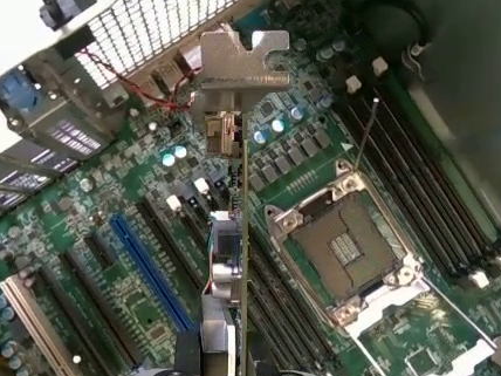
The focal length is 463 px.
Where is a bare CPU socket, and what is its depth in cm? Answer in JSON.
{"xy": [343, 242], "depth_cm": 30.2}
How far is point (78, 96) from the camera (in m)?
0.237
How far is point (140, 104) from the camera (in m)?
0.303
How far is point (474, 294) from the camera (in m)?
0.300
